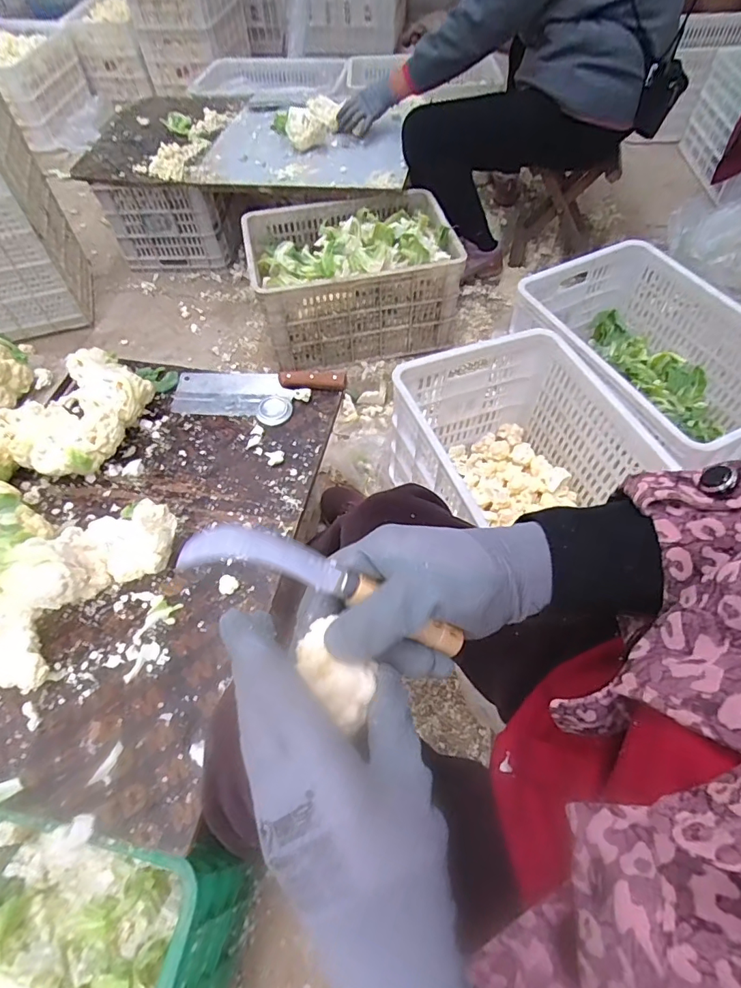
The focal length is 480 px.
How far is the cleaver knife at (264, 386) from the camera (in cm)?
87.9
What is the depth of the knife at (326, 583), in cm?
29.1
